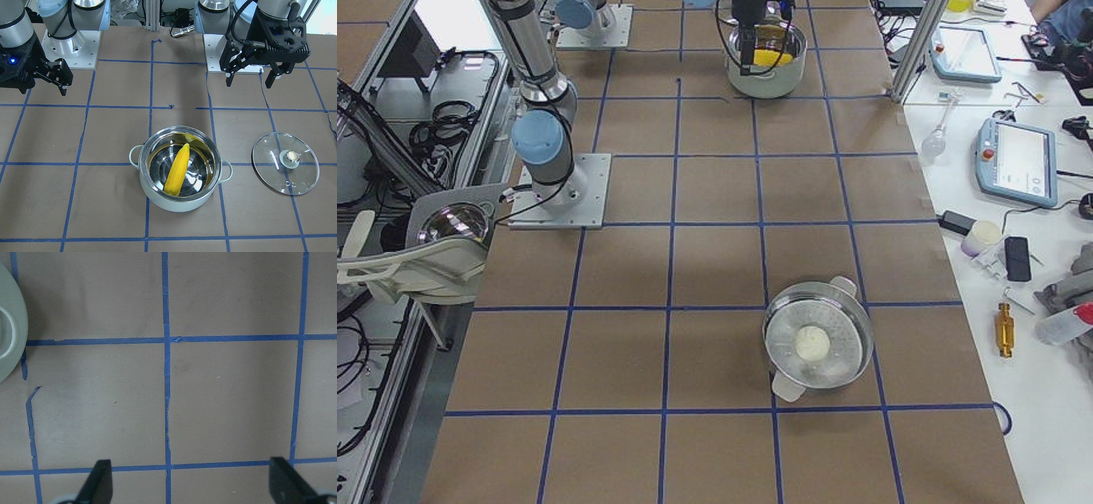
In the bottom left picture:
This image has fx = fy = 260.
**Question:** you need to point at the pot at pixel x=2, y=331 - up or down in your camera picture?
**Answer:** up

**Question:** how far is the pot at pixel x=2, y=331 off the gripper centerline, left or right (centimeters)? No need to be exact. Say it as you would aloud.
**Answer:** left: twenty-three centimetres

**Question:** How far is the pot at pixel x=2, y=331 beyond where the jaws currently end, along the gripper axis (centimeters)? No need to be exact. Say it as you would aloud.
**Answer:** eighteen centimetres

